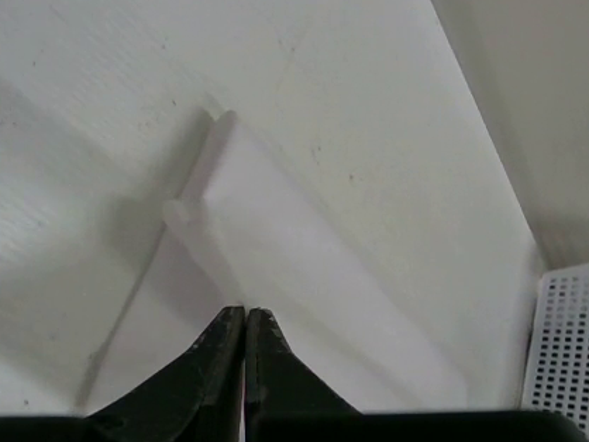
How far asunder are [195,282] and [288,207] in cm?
7.5

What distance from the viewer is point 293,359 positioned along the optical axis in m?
0.102

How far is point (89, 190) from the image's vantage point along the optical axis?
8.26 inches

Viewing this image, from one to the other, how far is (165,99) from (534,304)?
25.55 inches

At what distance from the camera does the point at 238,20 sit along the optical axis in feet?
0.924

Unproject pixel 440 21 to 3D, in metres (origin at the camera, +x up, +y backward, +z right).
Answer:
(0.173, -0.498, 0.126)

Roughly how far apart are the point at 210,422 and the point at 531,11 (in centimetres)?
50.7

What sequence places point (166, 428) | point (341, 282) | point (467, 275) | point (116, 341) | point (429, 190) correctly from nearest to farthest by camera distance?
point (166, 428)
point (116, 341)
point (341, 282)
point (429, 190)
point (467, 275)

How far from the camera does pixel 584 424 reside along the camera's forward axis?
0.608 meters

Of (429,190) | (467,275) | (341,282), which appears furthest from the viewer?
(467,275)

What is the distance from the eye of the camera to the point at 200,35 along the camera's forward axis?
0.260 meters

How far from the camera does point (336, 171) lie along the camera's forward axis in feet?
1.150

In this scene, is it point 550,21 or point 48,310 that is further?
point 550,21

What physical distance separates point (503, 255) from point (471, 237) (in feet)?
0.361

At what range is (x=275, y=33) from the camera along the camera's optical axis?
305mm

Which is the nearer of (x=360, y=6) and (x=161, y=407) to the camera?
(x=161, y=407)

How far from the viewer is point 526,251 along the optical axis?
0.705 meters

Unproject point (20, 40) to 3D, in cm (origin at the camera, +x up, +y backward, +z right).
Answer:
(6.3, -19.0, -9.6)

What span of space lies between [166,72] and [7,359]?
5.34 inches

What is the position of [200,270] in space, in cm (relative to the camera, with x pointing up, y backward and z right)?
(-2.4, -25.5, -4.4)

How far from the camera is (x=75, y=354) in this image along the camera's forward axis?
202mm

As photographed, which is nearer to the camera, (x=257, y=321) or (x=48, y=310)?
(x=257, y=321)

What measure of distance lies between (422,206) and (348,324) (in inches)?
5.68
